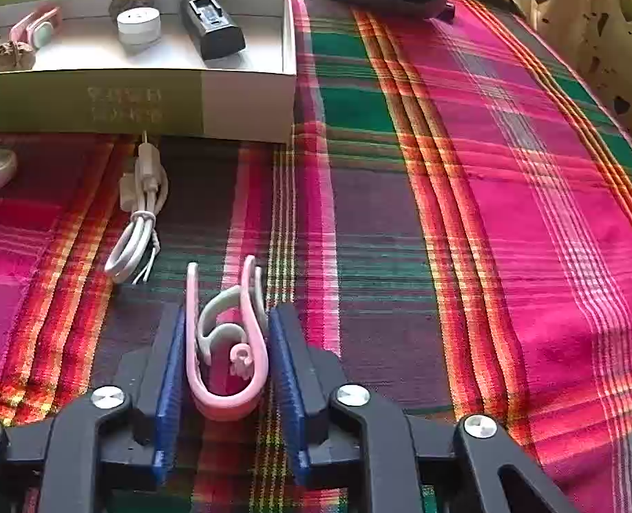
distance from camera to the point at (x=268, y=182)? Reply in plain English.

Close to 6.6 inches.

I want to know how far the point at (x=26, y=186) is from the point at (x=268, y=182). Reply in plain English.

~4.1 inches

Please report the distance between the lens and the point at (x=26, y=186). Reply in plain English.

It's 5.8 inches away.

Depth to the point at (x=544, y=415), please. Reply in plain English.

That's 4.9 inches.

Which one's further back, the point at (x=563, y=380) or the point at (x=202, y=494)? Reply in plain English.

Looks like the point at (x=563, y=380).

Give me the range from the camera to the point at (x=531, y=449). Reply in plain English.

It's 4.6 inches away.

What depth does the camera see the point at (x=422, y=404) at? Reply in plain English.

Somewhere near 4.9 inches.

